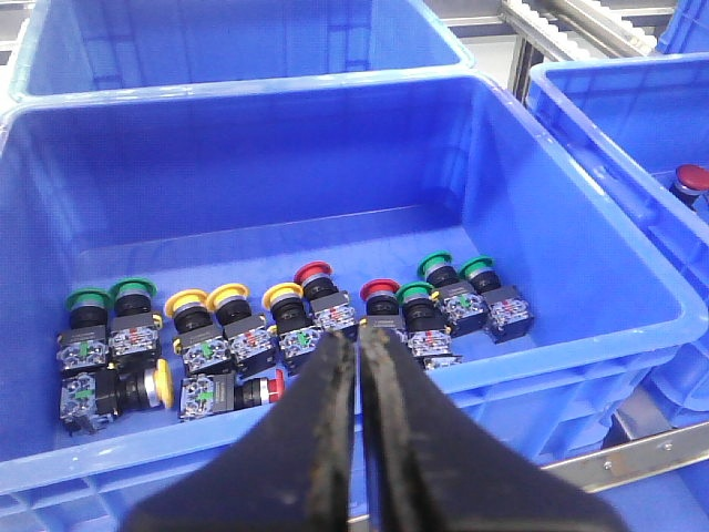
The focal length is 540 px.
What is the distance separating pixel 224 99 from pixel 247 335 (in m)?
0.200

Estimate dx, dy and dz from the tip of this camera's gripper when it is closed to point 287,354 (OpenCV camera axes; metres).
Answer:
(-0.054, 0.056, 0.324)

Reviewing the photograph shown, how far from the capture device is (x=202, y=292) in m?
0.472

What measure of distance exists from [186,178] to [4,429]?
257mm

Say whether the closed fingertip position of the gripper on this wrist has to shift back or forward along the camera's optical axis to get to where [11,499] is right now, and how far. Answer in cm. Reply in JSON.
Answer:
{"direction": "forward", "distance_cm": 12.8}

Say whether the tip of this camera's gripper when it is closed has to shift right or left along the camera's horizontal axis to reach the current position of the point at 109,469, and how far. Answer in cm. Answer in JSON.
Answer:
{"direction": "left", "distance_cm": 10.6}

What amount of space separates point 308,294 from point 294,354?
0.221ft

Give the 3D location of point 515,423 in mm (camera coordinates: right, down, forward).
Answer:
(102, 115, 348)

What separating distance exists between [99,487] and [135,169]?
30.5 centimetres

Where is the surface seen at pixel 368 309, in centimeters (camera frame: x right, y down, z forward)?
(1.2, 6.0, 48.8)

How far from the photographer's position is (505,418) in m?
0.336

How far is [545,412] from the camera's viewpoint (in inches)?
13.52

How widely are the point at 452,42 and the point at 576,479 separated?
0.425 metres

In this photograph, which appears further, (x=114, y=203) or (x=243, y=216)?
(x=243, y=216)

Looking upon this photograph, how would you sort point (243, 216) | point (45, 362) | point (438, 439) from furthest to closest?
point (243, 216) → point (45, 362) → point (438, 439)

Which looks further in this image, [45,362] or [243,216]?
[243,216]

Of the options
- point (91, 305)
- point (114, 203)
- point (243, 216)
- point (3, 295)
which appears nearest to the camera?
point (3, 295)

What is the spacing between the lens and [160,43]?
72.0cm

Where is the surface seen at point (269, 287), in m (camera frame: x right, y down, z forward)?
(-0.082, 0.043, 0.522)

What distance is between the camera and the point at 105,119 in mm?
452

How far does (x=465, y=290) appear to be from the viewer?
49.7 cm

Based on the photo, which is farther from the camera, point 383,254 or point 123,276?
point 383,254

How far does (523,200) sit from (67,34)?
1.751ft

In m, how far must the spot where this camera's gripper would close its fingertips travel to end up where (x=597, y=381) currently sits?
0.261

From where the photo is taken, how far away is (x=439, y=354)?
44.8 centimetres

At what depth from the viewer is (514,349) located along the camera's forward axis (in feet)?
1.601

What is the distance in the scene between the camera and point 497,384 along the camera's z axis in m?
0.286
